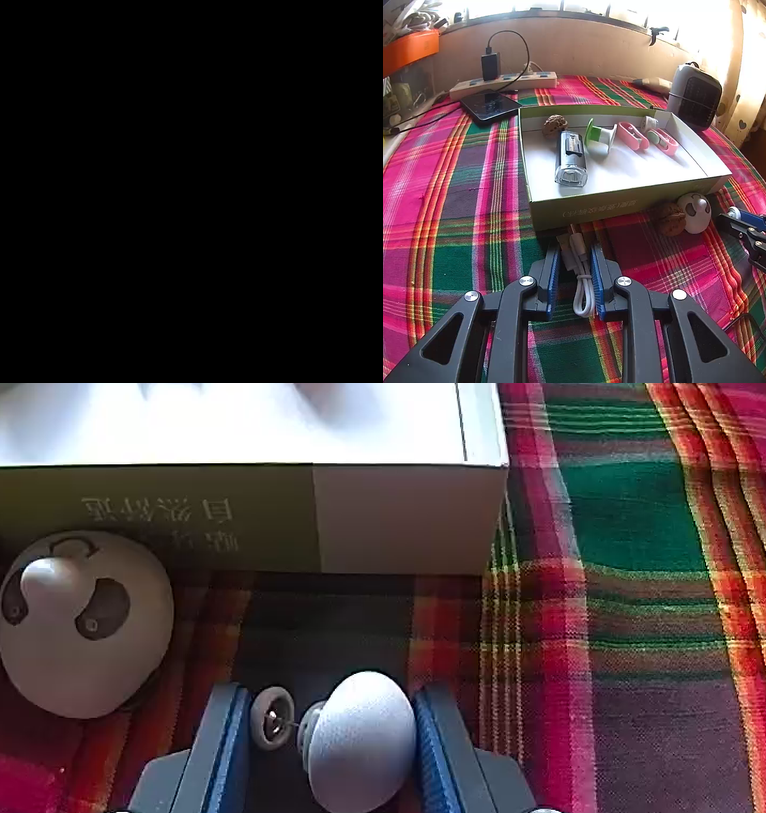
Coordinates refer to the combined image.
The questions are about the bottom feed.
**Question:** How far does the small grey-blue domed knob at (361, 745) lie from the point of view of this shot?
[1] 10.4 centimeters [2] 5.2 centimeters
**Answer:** [1] 10.4 centimeters

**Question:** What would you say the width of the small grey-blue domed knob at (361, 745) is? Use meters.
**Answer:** 0.020 meters

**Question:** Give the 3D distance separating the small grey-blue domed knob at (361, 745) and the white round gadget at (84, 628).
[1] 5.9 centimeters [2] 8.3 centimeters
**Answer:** [1] 5.9 centimeters

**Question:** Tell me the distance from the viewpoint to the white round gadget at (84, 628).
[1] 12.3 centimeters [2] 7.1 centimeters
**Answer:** [1] 12.3 centimeters

